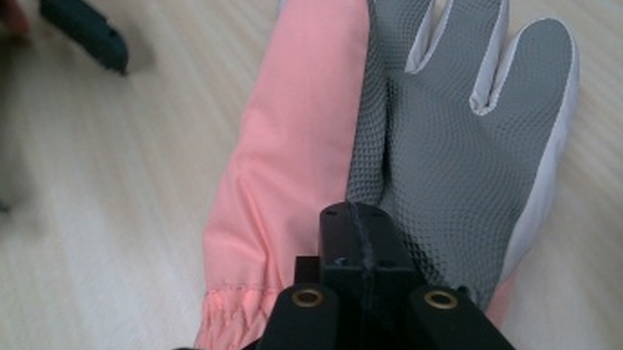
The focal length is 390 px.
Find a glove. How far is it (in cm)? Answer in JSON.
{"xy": [468, 105], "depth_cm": 14.8}
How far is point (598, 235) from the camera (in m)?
0.132
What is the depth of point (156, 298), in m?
0.141
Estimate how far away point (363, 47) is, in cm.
13.7
